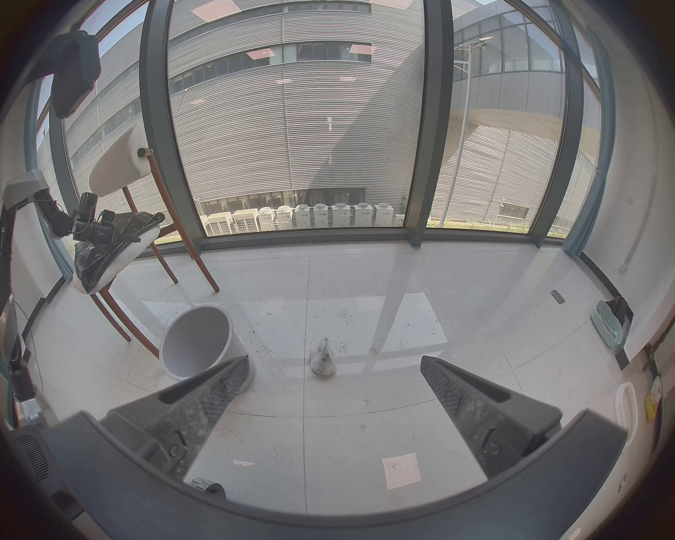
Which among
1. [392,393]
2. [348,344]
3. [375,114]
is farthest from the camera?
[375,114]

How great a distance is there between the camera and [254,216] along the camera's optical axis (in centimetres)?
107.5

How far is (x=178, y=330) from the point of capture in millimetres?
414

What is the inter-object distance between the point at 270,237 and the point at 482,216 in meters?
1.572

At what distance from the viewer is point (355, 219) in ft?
3.759

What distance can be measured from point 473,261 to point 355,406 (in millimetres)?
1072

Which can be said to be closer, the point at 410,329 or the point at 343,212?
the point at 410,329

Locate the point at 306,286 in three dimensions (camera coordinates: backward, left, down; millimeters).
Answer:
(-849, 146, 69)

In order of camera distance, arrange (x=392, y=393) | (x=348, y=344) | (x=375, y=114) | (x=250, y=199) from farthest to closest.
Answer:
(x=250, y=199), (x=375, y=114), (x=348, y=344), (x=392, y=393)

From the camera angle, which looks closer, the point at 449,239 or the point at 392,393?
the point at 392,393

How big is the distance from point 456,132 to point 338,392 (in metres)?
1.423

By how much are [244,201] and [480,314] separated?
1427 millimetres

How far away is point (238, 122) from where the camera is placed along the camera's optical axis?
71.8 cm

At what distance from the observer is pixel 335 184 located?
1.000 metres

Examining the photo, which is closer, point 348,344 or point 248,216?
point 348,344

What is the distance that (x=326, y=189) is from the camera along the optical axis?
101.4 centimetres

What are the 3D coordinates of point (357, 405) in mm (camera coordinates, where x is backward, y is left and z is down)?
(-473, -61, 404)

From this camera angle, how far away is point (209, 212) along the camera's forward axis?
1.019 meters

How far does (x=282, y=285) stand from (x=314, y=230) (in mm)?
456

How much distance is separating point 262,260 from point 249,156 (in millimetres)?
599

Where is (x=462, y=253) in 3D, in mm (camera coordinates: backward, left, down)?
(-1053, -830, -122)

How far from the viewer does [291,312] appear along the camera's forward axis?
0.737m

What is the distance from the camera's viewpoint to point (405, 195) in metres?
1.064
